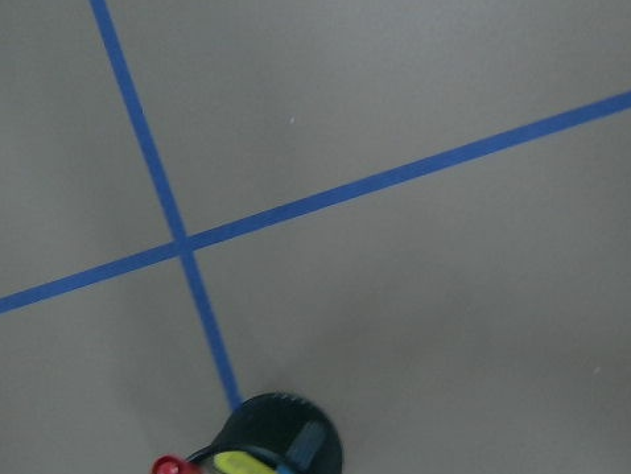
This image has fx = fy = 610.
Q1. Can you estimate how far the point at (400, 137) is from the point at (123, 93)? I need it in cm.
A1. Around 18.5 cm

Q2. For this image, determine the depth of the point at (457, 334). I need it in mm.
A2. Around 380 mm

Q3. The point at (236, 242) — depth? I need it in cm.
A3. Around 39.9 cm

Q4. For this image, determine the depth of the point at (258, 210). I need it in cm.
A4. Around 39.6 cm

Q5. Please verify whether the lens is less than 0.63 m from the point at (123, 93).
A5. Yes

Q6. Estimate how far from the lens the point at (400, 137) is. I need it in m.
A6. Around 0.378 m

